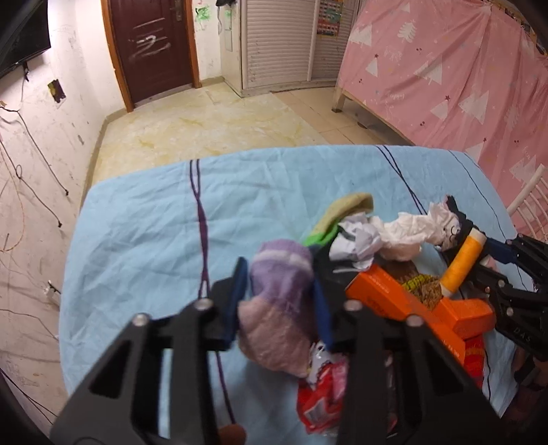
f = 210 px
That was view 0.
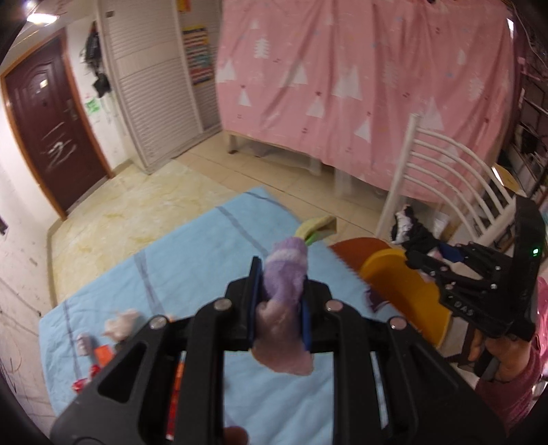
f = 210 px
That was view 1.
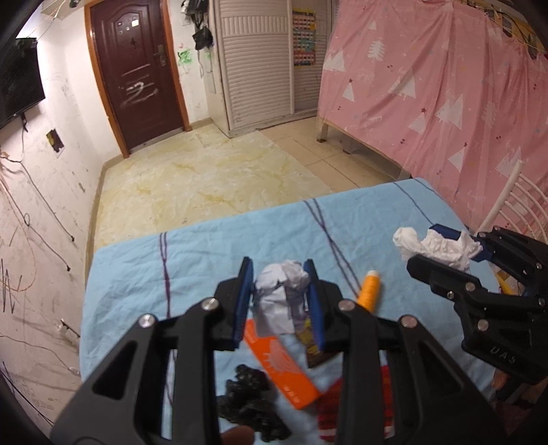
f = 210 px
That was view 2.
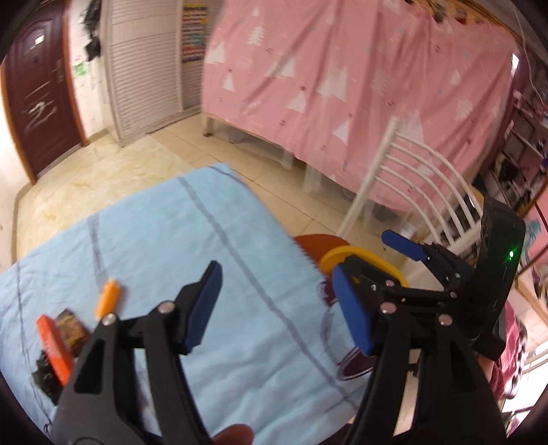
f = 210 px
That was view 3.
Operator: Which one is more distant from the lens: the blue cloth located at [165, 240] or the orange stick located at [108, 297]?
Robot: The blue cloth is farther.
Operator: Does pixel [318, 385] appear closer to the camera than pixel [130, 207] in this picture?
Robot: Yep.
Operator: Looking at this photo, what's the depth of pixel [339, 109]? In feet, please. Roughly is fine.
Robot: I'd estimate 4 feet.
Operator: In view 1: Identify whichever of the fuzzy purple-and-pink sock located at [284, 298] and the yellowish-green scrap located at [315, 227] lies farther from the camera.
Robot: It's the yellowish-green scrap.
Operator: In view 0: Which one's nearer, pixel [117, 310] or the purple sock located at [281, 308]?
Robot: The purple sock located at [281, 308] is closest.
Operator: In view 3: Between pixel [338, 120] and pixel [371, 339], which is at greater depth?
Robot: The more distant is pixel [338, 120].
